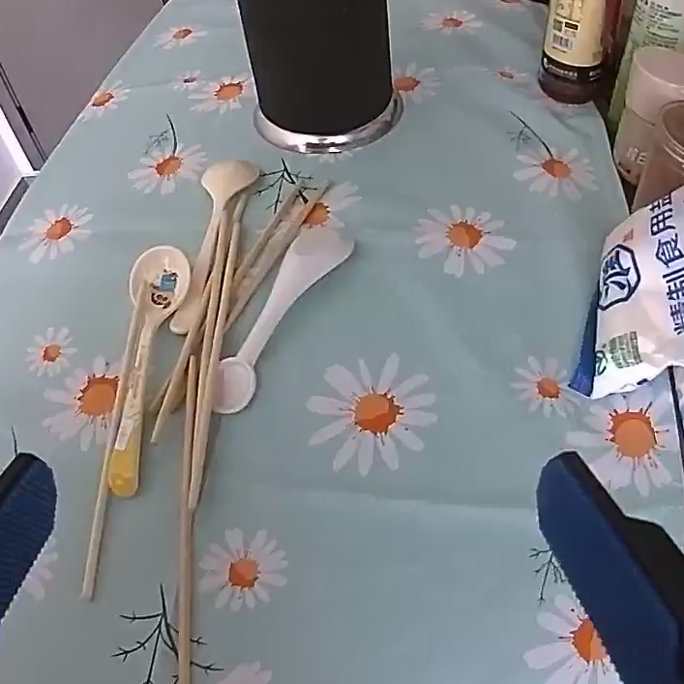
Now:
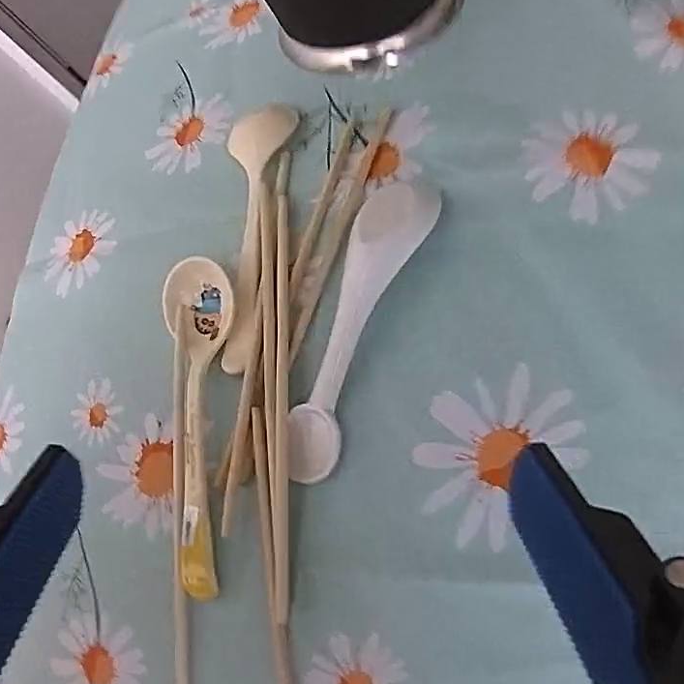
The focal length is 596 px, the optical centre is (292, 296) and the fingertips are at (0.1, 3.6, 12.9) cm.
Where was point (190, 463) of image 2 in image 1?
[133, 389]
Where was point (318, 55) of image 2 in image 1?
[282, 135]
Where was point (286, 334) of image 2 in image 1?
[225, 312]
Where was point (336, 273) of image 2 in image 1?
[268, 279]
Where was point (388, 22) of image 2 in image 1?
[342, 123]
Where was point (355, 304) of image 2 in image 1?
[281, 297]
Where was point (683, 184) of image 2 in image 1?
[529, 263]
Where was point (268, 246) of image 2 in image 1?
[221, 253]
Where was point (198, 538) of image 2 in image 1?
[129, 447]
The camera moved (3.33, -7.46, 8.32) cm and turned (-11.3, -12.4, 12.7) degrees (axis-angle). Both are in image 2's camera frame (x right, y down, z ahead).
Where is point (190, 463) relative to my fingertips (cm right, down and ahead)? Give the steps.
Same point in image 1: (133, 389)
Lens distortion: small
Without the rotation = (133, 389) rotated by (11.3, 12.4, -12.7) degrees = (277, 287)
Parallax in y = 287 - 463 = -176 px
Pixels from centre = 287 - 296 = -9 px
Depth = (focal length * move down - pixels from centre * move ahead) / parallax = (596 * (-7.46) - (-9) * 8.32) / (-176) = (-4446.16 - (-74.88)) / (-176) = -4371.28 / (-176) = 24.8 cm
Right of the camera: about -4.4 cm
Down from the camera: about 7.3 cm
From the fingertips = (right, down, depth) - fingertips = (-4.4, 7.3, 24.8) - (0.1, 3.6, 12.9) = (-4.5, 3.7, 11.9) cm
Between the fingers? no
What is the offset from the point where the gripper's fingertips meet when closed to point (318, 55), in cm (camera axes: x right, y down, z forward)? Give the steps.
Same point in image 1: (282, 135)
Lens distortion: too large to triangulate
Depth by eye: about 32.1 cm
Right of the camera: about 1.5 cm
Down from the camera: about -13.8 cm
From the fingertips = (right, down, depth) - fingertips = (1.5, -13.8, 32.1) - (0.1, 3.6, 12.9) = (1.4, -17.4, 19.2) cm
Between the fingers? no
